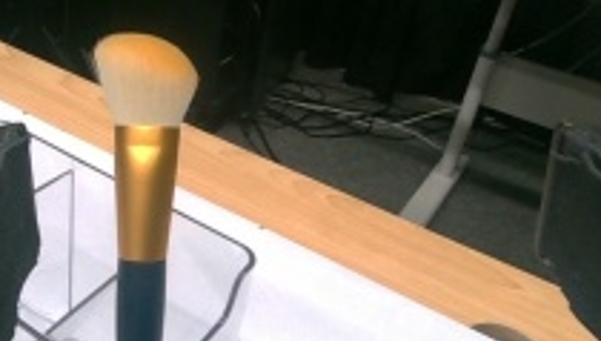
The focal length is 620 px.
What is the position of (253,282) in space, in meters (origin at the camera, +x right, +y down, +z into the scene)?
(-0.027, 0.060, 0.346)

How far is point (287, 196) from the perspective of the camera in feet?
1.49

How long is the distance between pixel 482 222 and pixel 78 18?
1.17 metres

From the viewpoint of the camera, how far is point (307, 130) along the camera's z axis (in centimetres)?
194.2

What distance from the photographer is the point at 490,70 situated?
5.164 feet

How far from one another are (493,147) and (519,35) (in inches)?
17.80

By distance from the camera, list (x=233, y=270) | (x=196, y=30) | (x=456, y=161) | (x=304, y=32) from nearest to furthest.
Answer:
(x=233, y=270) < (x=196, y=30) < (x=456, y=161) < (x=304, y=32)

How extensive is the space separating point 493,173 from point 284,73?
0.72 meters

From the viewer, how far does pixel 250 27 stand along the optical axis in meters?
1.61

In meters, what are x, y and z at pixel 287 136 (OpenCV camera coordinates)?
(-0.044, -0.106, 1.885)

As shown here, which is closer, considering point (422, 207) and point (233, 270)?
point (233, 270)

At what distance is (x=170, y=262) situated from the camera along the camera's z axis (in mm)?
224

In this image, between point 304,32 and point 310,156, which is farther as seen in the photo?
point 304,32

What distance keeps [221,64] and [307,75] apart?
665 millimetres

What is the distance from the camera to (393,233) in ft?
1.46

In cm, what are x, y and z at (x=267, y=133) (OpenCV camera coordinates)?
(-10.4, -11.4, 188.0)

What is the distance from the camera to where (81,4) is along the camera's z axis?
152.1cm

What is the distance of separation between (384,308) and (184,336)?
15.6cm

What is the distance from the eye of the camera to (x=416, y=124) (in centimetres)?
210.3

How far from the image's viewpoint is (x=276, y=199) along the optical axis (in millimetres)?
449

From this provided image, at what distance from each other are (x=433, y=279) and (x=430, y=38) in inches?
67.91

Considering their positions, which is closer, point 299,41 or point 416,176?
point 416,176

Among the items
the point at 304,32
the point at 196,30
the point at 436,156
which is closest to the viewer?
the point at 196,30
